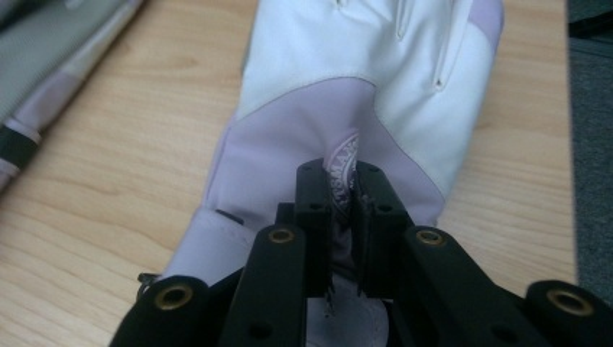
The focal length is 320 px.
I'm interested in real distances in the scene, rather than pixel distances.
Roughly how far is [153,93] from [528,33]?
243 mm

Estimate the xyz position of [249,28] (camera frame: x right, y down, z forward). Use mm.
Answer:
(-39, -99, 215)

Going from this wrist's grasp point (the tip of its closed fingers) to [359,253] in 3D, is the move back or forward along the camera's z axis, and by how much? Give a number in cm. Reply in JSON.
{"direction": "back", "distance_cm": 2.9}

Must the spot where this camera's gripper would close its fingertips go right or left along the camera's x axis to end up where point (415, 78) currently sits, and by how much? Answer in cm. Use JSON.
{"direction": "right", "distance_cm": 3.0}

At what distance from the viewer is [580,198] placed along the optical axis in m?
0.78

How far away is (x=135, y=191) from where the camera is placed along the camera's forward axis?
0.17m

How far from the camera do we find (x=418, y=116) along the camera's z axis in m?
0.11

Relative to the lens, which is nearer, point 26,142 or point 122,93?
point 26,142

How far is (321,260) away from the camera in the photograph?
7.9cm

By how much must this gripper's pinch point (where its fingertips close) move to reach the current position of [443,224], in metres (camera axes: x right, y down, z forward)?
(0.058, 0.019, 0.041)

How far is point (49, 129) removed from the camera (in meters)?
0.19

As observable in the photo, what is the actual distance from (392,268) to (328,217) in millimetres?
20

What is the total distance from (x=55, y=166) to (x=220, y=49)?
120mm

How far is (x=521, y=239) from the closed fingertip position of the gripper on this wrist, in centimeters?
10.4

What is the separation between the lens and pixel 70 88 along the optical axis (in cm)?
18.5

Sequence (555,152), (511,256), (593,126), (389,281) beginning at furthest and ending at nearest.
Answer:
(593,126) → (555,152) → (511,256) → (389,281)

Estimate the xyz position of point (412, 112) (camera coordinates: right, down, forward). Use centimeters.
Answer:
(3.7, -2.1, 10.9)

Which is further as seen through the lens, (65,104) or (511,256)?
(65,104)

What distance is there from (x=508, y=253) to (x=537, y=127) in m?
0.08

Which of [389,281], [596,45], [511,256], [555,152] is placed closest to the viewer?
[389,281]

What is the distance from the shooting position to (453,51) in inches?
4.59

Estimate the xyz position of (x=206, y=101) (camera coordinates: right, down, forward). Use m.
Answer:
(-0.061, -0.043, 0.190)

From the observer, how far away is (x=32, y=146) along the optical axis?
0.17m

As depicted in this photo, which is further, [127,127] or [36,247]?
[127,127]

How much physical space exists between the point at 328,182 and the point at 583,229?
0.94 meters

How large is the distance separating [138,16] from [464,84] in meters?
0.23

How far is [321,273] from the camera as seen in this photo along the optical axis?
7.9 cm
